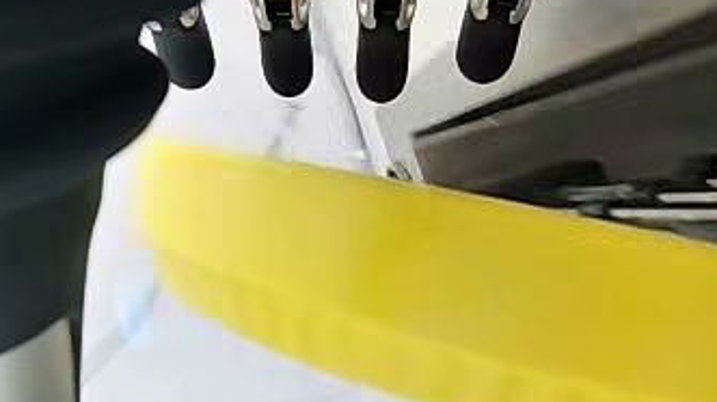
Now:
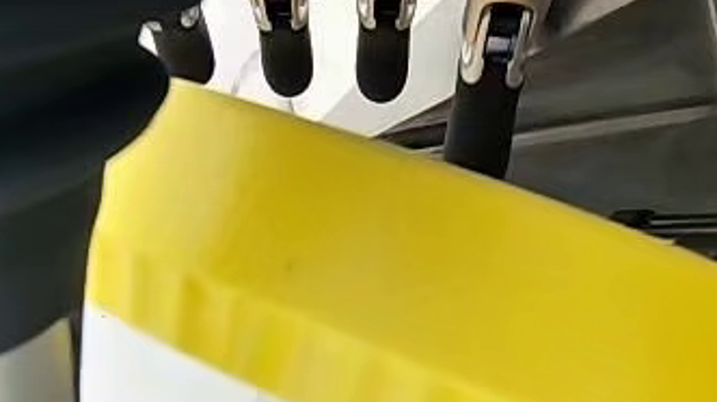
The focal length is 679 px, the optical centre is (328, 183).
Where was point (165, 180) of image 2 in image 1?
[265, 243]
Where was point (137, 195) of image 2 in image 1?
[243, 257]
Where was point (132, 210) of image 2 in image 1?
[242, 271]
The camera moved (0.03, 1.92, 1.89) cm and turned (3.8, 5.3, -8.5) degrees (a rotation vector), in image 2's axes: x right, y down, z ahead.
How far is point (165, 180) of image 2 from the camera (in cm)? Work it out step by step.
Match in image 1: (265, 243)
Lens distortion: small
Without the rotation = (265, 243) rotated by (-3.8, -5.3, 8.5) degrees = (189, 275)
Shift in y = 275 - 180 = 95 px
Pixels from centre = 275 - 183 = 92 px
Depth = (focal length * move down - pixels from centre * move ahead) / shift = (679 * 1.92 - 92 * 1.89) / 95 = (1303.68 - 173.88) / 95 = 1129.8 / 95 = 11.9 cm
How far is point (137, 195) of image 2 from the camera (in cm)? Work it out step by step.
Match in image 1: (243, 257)
Lens distortion: small
Without the rotation = (243, 257) rotated by (-3.8, -5.3, 8.5) degrees = (164, 286)
Shift in y = 286 - 195 = 91 px
Pixels from centre = 286 - 183 = 103 px
Depth = (focal length * move down - pixels from centre * move ahead) / shift = (679 * 1.92 - 103 * 1.89) / 91 = (1303.68 - 194.67) / 91 = 1109.01 / 91 = 12.2 cm
